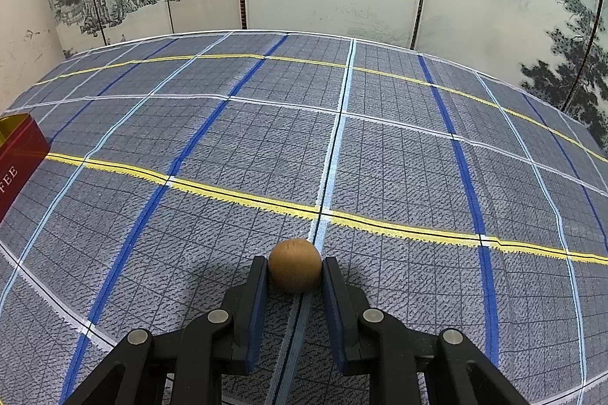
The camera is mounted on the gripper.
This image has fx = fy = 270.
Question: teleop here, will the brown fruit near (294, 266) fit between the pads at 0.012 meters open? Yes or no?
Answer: No.

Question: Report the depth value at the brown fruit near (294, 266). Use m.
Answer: About 0.107 meters.

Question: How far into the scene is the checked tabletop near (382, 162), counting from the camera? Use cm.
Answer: About 17.8 centimeters.

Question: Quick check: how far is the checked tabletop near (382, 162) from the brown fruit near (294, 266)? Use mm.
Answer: About 108 millimeters.

